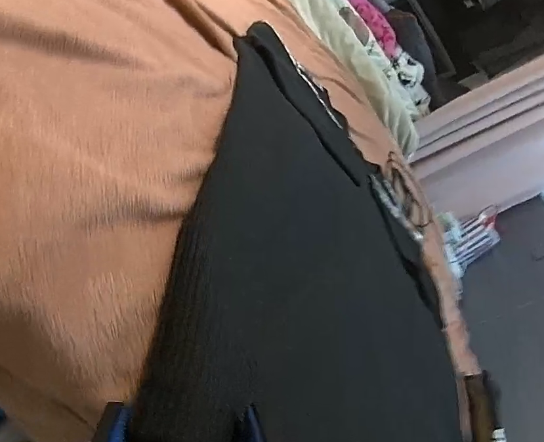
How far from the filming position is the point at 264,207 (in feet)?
0.723

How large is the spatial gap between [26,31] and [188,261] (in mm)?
113

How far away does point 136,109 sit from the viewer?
6.76 inches

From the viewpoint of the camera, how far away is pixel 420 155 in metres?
1.880

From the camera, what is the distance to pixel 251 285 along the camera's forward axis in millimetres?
171

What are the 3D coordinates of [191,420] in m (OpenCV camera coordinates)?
(-0.022, 0.058, 0.107)

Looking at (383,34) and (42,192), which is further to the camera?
(383,34)

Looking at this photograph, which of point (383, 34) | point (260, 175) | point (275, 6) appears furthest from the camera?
point (383, 34)

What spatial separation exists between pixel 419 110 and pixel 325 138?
163.7 cm

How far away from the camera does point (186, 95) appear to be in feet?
0.735

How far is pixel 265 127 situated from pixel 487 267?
2.012m

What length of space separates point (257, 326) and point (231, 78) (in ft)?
0.712

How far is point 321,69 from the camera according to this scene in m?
0.789

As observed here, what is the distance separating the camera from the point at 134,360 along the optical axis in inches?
4.40

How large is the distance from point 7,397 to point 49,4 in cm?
17.9

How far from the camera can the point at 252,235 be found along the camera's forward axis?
0.194 metres

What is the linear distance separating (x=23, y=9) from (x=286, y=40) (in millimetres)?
624

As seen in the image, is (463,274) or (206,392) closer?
(206,392)

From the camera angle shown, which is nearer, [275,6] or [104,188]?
[104,188]

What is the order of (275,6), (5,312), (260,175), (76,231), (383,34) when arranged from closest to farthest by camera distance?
(5,312) → (76,231) → (260,175) → (275,6) → (383,34)

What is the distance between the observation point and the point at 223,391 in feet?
0.407

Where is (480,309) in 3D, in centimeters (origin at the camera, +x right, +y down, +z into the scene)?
(106.3, 37.2, 181.5)

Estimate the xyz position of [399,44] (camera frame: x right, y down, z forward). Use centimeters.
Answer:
(64.6, -87.3, 178.6)
